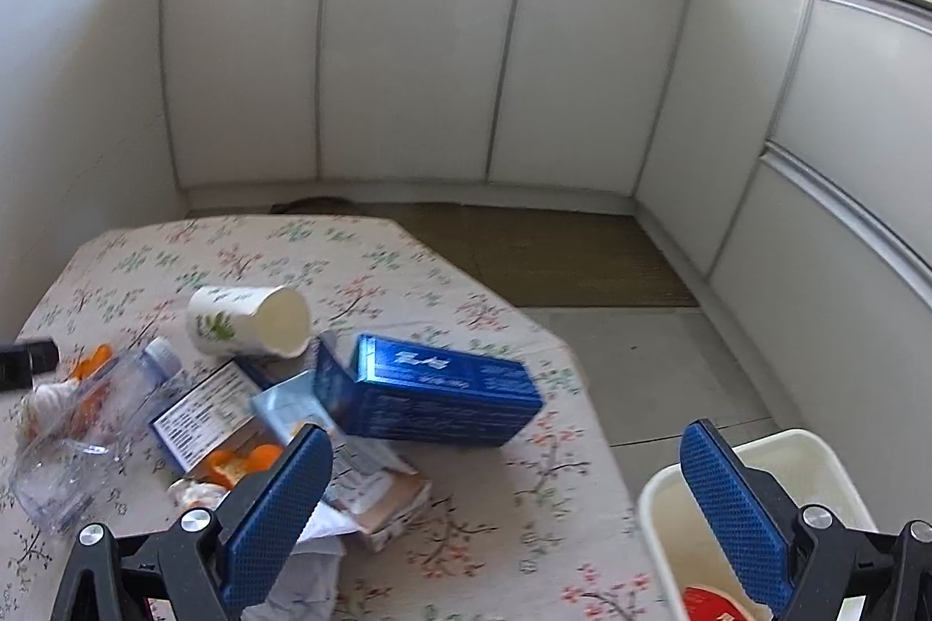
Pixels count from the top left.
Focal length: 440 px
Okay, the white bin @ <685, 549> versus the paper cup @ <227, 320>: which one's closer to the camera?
the paper cup
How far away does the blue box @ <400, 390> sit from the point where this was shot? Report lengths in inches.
~8.7 inches
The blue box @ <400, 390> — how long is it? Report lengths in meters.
~0.136 meters
